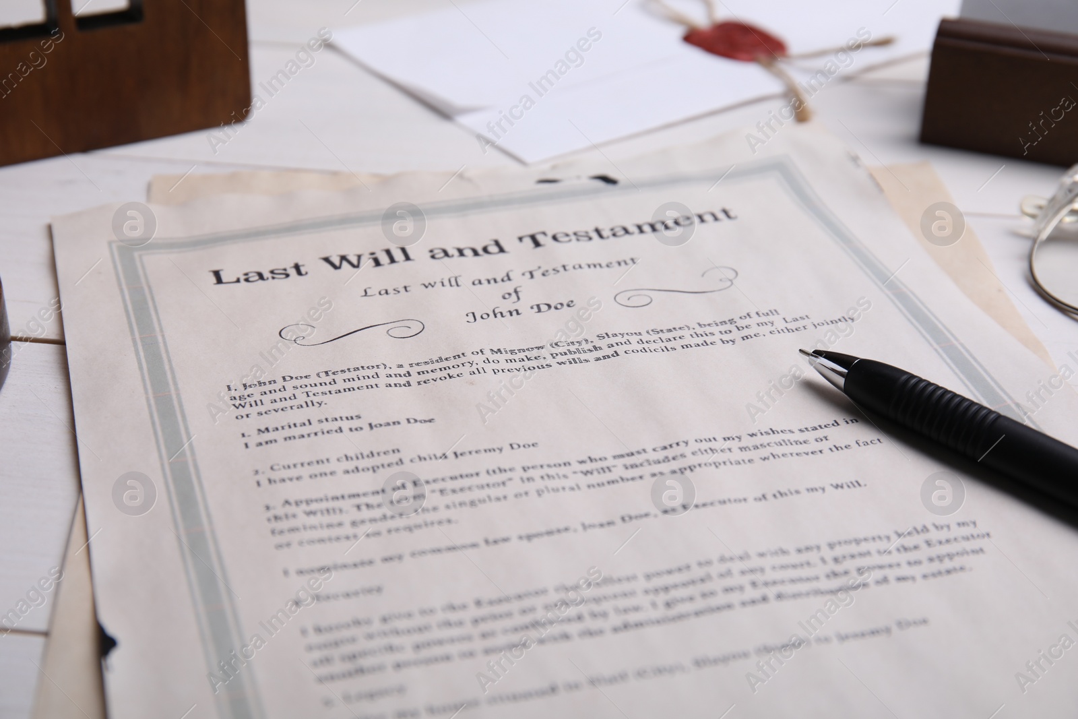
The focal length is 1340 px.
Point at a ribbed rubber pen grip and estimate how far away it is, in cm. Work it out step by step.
Pixel: (943, 416)
Edges: (894, 391), (996, 440)
Span in the image = sqrt((996 - 894)^2 + (440 - 391)^2) = 113 px
Physical span ≈ 2.4 cm
Depth = focal length * physical span / span in the image = 1340 * 2.4 / 113 = 28.5 cm
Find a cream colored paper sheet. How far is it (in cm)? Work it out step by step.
Pixel: (897, 189)
Edges: (160, 176), (988, 253)
Span in the image = sqrt((988 - 160)^2 + (253 - 176)^2) = 832 px
Physical span ≈ 21.8 cm
Depth = focal length * physical span / span in the image = 1340 * 21.8 / 832 = 35.1 cm
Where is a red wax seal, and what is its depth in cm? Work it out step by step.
Pixel: (736, 41)
Edges: (684, 36), (785, 48)
Span in the image = sqrt((785 - 684)^2 + (48 - 36)^2) = 102 px
Physical span ≈ 3.2 cm
Depth = focal length * physical span / span in the image = 1340 * 3.2 / 102 = 42.0 cm
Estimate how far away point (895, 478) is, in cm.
27.6
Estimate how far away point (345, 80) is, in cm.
40.9
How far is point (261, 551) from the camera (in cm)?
26.1
